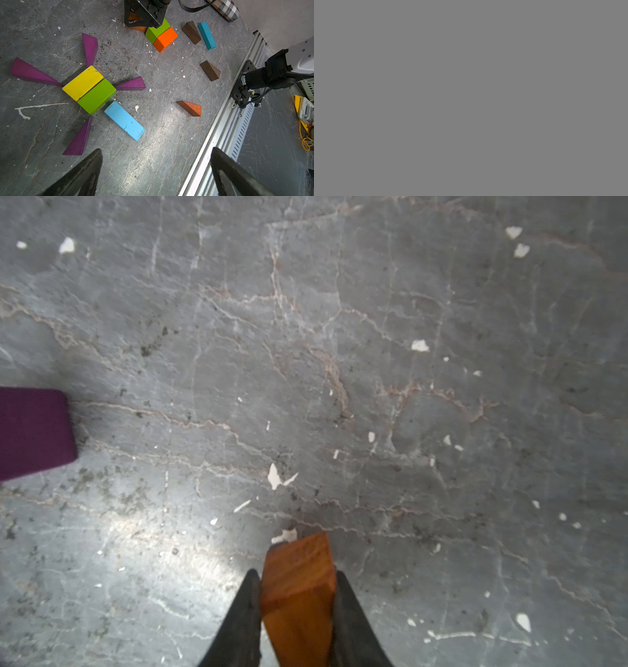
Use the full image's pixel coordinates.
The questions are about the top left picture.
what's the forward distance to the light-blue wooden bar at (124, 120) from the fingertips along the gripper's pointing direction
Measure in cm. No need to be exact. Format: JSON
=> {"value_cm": 11}
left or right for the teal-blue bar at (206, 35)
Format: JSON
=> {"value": "right"}
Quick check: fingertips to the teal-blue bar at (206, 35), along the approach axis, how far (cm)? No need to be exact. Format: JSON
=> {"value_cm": 34}
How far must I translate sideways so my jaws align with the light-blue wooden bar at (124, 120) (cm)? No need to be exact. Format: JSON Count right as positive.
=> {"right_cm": -6}
